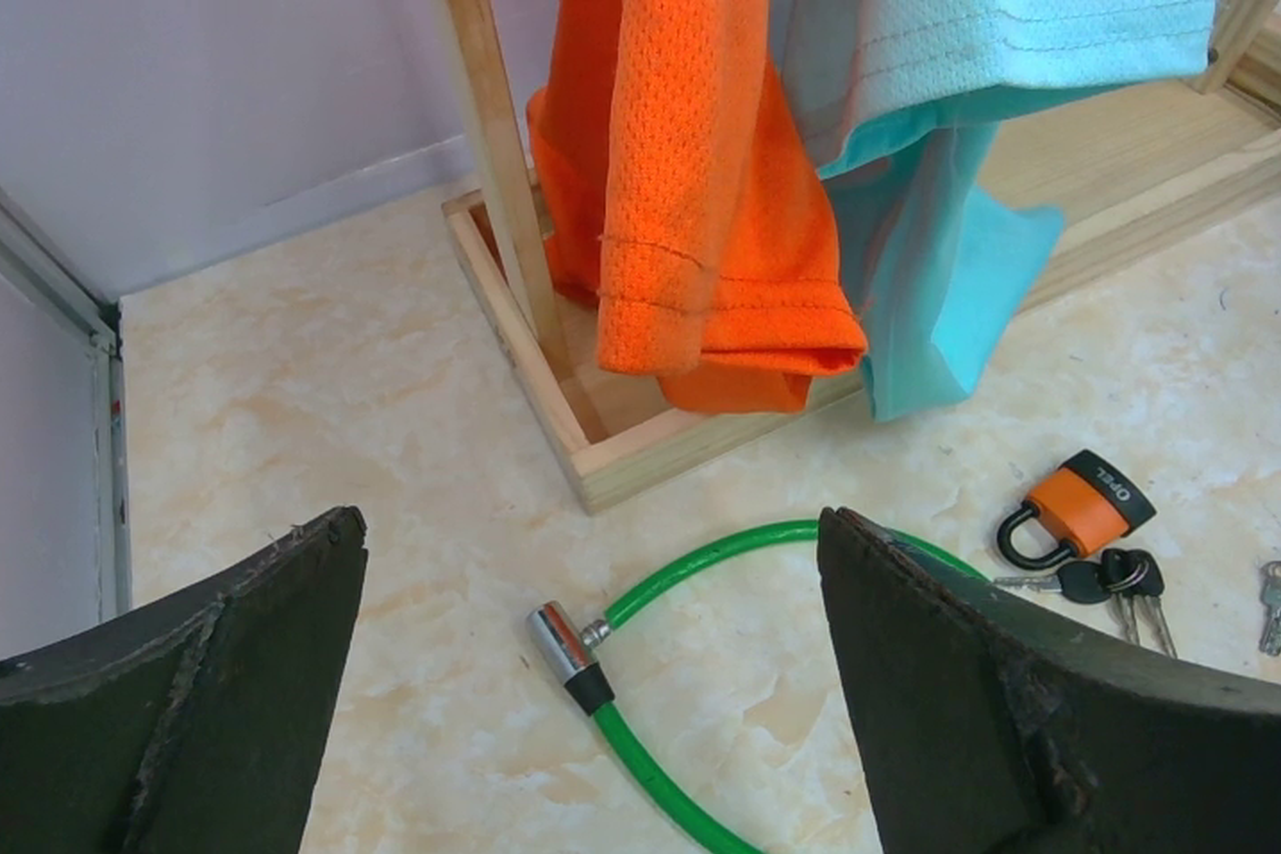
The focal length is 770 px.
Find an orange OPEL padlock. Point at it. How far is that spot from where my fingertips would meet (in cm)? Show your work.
Where the fingertips would meet: pixel (590, 529), depth ≈ 14.9 cm
Orange OPEL padlock: pixel (1090, 508), depth ≈ 38.9 cm
Forward = object depth - fingertip depth = 38.9 - 14.9 = 24.0 cm
Right of the fingertips ≈ 25.5 cm
Down from the fingertips ≈ 2.1 cm
Distance = √(forward² + right² + down²) = √(24.0² + 25.5² + 2.1²) = 35.1 cm
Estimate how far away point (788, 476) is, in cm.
44.3
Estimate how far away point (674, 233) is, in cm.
15.5
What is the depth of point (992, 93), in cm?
18.2
